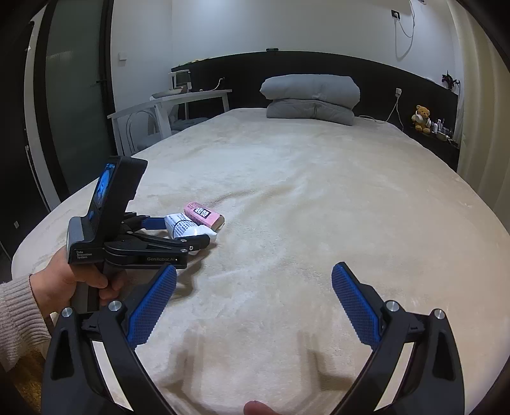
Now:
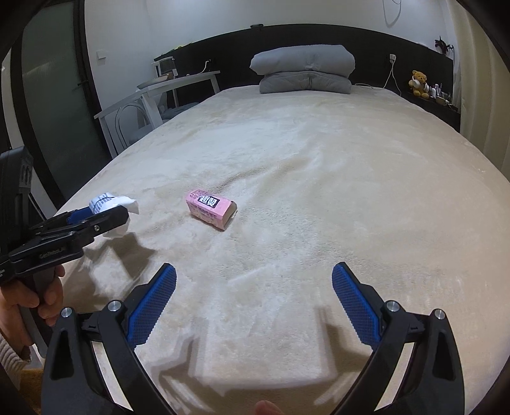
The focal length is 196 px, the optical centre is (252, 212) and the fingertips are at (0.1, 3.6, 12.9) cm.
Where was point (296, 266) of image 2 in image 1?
[264, 272]
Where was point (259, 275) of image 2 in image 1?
[234, 276]
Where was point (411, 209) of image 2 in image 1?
[378, 237]
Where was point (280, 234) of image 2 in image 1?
[256, 246]
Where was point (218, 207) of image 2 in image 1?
[209, 218]
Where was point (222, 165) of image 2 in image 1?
[219, 184]
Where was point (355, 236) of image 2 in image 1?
[318, 254]
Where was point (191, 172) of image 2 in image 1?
[191, 186]
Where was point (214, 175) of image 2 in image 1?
[210, 192]
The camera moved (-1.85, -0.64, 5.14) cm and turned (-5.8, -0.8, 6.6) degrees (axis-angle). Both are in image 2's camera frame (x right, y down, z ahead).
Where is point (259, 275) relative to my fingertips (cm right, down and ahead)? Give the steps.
Match in image 1: (234, 276)
Lens distortion: small
With the camera's turn undone = (234, 276) rotated by (5.8, 0.8, -6.6) degrees = (243, 256)
Shift in y = 256 - 275 = -19 px
Pixels from centre = 256 - 212 = 44 px
Depth = (focal length * move down - pixels from centre * move ahead) / shift = (196 * (-0.64) - 44 * 5.14) / (-19) = (-125.44 - 226.16) / (-19) = -351.6 / (-19) = 18.5 cm
Right of the camera ~ 0.7 cm
Down from the camera ~ 6.2 cm
From the fingertips = (right, down, depth) - fingertips = (0.7, 6.2, 18.5) - (0.1, 3.6, 12.9) = (0.6, 2.6, 5.6) cm
Between the fingers? no
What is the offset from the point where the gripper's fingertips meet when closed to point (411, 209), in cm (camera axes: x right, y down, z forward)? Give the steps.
Match in image 1: (378, 237)
Lens distortion: too large to triangulate
Depth ~ 19.9 cm
Right of the camera ~ 21.4 cm
Down from the camera ~ -0.3 cm
From the fingertips = (right, down, depth) - fingertips = (21.4, -0.3, 19.9) - (0.1, 3.6, 12.9) = (21.3, -3.9, 7.0) cm
Between the fingers? no
